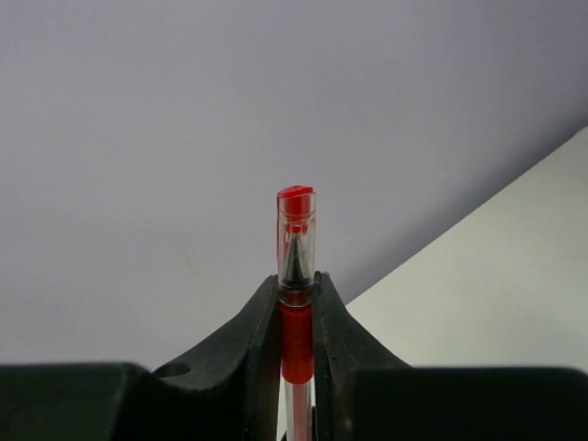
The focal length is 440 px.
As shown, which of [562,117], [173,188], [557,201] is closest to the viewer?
[173,188]

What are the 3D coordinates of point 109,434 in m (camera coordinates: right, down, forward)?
(-0.014, 0.016, 0.032)

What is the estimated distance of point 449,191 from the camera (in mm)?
456

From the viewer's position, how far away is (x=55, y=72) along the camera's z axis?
302 mm

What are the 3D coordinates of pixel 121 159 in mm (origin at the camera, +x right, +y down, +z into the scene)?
(-130, -46, 338)

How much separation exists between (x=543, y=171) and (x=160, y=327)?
0.408 metres

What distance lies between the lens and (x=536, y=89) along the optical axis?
442 millimetres

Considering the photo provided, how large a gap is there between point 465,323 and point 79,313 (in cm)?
32.2

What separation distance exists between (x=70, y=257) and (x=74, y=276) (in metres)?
0.017

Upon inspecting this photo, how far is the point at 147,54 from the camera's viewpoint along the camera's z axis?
0.316 m

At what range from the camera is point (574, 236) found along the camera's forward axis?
36.3 centimetres

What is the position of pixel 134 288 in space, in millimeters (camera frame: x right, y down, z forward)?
(-137, 59, 384)

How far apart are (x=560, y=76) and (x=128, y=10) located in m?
0.415

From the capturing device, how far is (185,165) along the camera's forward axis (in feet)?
1.170

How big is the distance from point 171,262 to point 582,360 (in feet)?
1.060

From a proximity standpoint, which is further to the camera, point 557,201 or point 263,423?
point 557,201

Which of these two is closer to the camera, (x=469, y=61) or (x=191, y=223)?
(x=191, y=223)

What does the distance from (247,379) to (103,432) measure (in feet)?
0.134

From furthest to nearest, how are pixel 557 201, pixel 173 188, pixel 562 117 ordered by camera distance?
pixel 562 117, pixel 557 201, pixel 173 188

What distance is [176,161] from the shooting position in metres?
0.353

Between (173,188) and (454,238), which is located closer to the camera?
(173,188)

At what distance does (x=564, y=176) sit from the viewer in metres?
0.420

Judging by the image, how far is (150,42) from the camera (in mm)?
314
